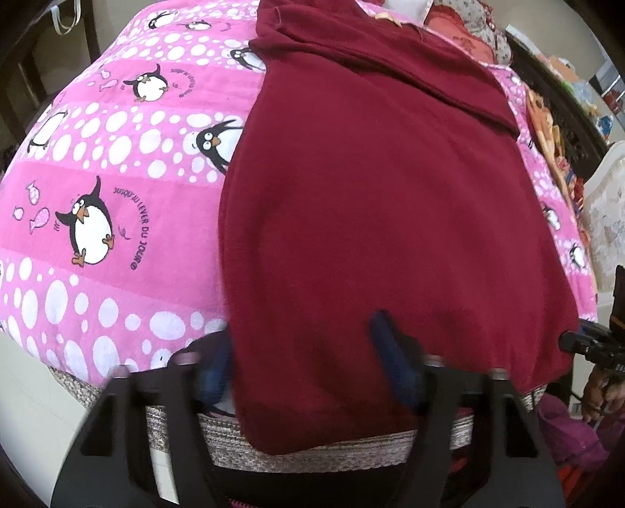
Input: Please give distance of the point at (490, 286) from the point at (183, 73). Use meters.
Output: That's roughly 0.326 m.
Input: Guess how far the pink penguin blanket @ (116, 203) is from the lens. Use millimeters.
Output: The pink penguin blanket @ (116, 203) sits about 110 mm away.
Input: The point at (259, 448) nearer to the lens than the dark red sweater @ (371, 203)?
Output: yep
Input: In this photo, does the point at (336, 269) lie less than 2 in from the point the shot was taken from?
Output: nope
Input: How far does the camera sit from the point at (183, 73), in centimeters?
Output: Roughly 15.2 cm.
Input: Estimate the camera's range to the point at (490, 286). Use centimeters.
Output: 15.3 cm.
